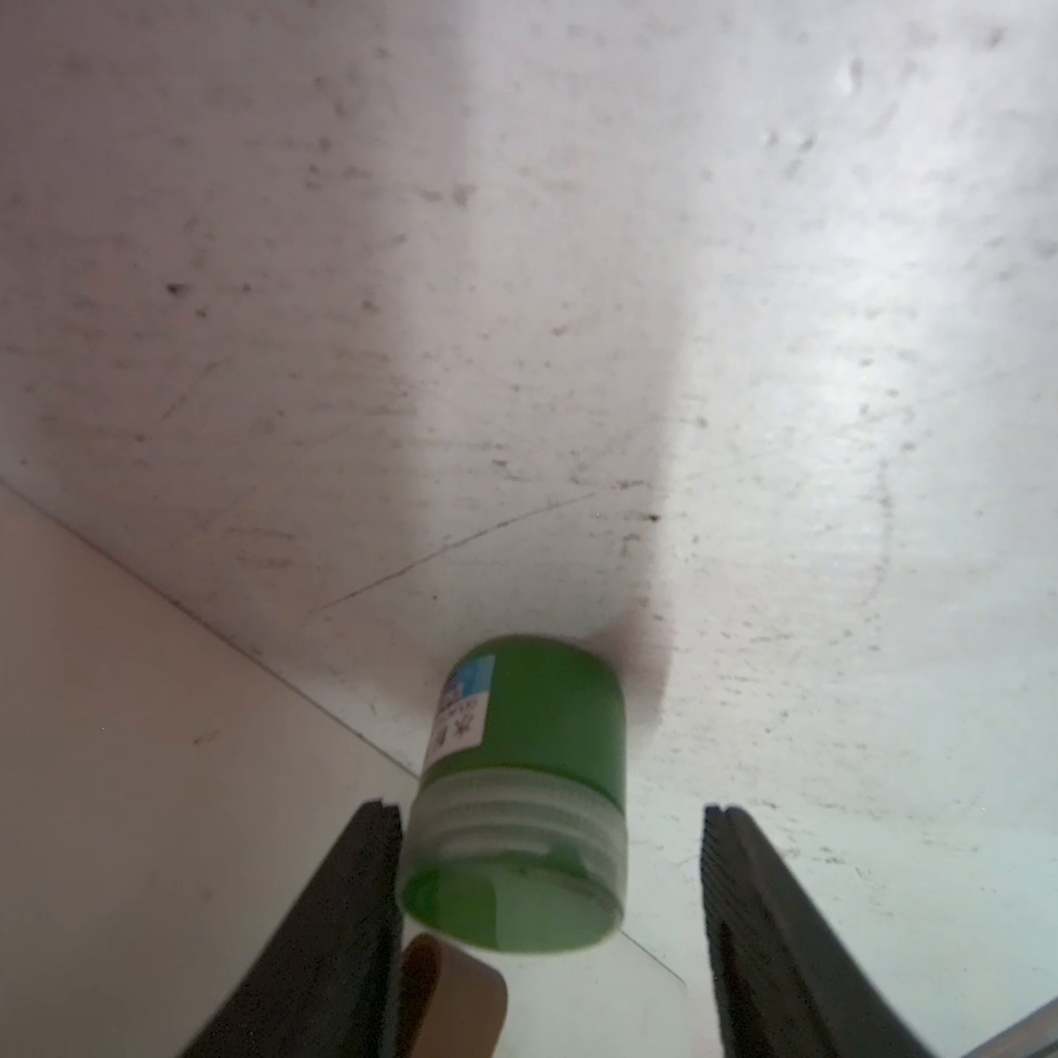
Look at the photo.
Prompt: is the green paint can at (510, 874) thinner than 46 mm across
Response: Yes

Prompt: The green paint can at (510, 874) — depth (mm)?
Response: 82

